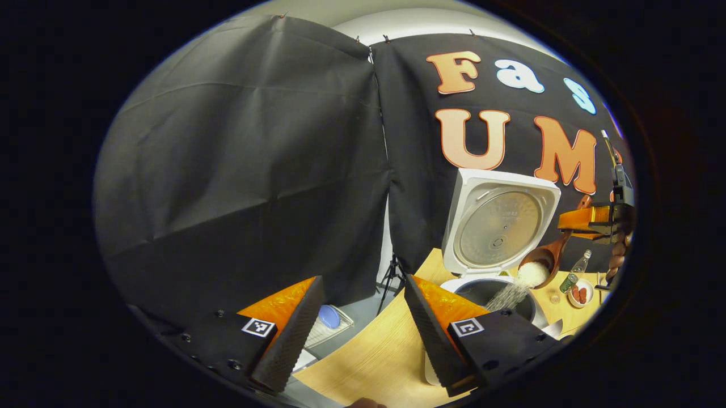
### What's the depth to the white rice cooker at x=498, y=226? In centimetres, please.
It's roughly 27.1 centimetres from the lens.

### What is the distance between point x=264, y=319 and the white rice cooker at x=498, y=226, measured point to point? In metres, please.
Best guess: 0.370 metres.

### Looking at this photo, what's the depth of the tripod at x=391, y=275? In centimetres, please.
Depth: 118.5 centimetres.

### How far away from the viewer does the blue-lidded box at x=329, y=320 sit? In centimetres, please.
It's 89.3 centimetres away.

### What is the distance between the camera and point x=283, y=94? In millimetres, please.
Roughly 450 millimetres.

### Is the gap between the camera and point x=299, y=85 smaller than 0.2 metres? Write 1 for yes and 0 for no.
0

